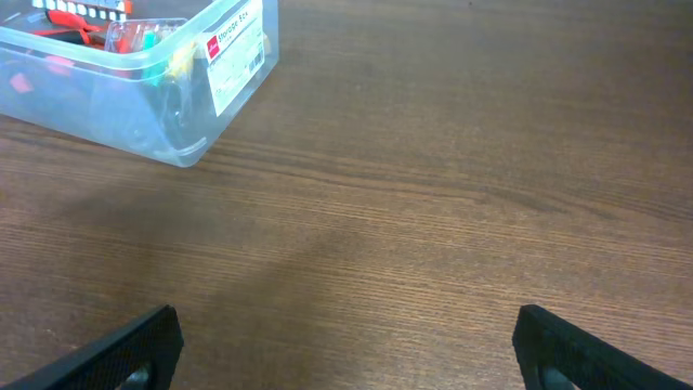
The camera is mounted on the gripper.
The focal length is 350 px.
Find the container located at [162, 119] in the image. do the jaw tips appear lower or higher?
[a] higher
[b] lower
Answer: [b] lower
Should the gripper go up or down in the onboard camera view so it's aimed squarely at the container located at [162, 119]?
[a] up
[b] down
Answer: [a] up
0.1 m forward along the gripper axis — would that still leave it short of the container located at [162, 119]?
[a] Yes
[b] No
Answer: [a] Yes
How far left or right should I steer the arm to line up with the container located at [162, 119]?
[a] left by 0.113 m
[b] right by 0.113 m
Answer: [a] left by 0.113 m
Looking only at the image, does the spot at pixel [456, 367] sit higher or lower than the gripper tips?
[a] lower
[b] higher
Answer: [a] lower
